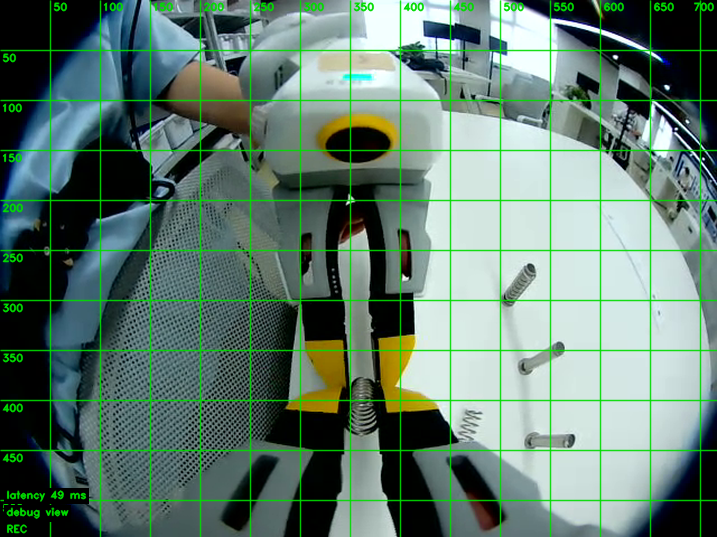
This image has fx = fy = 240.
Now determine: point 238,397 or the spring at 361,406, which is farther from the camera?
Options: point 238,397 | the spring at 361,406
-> point 238,397
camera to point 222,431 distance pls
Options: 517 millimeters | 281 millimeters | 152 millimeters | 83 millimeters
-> 152 millimeters
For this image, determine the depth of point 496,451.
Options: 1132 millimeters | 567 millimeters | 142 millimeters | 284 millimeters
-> 142 millimeters
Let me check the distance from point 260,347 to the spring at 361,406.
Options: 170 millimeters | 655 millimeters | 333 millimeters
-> 170 millimeters
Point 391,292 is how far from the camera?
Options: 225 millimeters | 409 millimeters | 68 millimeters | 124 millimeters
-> 124 millimeters
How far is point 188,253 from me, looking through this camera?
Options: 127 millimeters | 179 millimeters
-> 179 millimeters
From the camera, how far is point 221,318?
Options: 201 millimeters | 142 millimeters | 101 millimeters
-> 201 millimeters
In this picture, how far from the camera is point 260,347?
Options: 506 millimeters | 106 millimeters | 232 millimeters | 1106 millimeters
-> 232 millimeters
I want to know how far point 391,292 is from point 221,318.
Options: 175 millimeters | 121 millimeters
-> 175 millimeters
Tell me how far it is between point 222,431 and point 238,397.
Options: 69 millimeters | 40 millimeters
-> 40 millimeters
